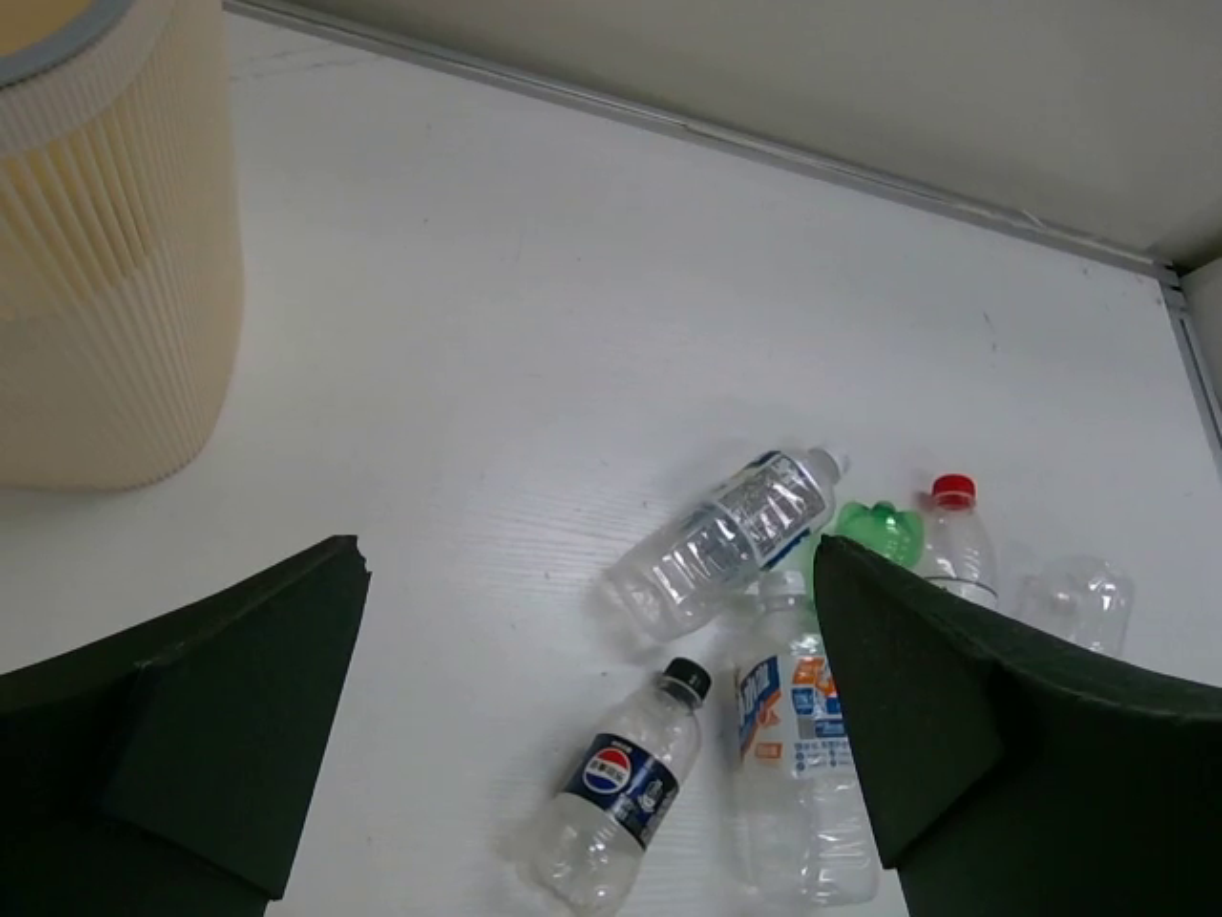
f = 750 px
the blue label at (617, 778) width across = 3.8 centimeters
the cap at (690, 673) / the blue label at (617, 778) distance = 8.6 centimeters
